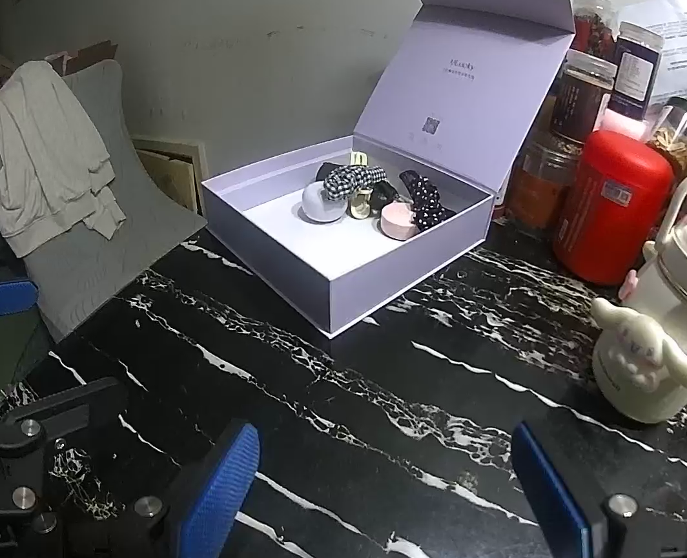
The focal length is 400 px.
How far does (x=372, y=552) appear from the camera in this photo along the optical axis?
7.33 inches

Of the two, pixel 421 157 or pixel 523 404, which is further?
pixel 421 157

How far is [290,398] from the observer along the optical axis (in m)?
0.272

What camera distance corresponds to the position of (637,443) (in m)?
0.226

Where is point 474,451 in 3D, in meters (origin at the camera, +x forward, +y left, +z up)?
(0.236, -0.086, -0.115)

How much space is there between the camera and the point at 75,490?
0.202 m

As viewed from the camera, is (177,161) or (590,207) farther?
(177,161)

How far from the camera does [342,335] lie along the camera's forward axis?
320 mm

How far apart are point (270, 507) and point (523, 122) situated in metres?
0.420

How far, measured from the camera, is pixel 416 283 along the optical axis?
1.214ft

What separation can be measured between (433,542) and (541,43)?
48.9cm

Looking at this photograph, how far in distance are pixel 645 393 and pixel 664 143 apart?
0.290m

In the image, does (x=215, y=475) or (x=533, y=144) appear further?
(x=533, y=144)

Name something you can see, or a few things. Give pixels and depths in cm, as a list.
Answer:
- white cartoon bottle (685, 310): 18.0 cm
- open lilac gift box (407, 278): 35.8 cm
- checked scrunchie (346, 179): 40.5 cm
- pink round case (398, 219): 41.3 cm
- white round case (321, 203): 42.4 cm
- red canister (611, 206): 32.0 cm

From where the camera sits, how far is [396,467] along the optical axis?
23.0cm

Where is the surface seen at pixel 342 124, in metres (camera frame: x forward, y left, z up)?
(0.715, 0.007, 0.294)

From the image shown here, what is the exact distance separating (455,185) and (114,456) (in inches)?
16.50

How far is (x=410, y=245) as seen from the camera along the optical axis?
1.093ft
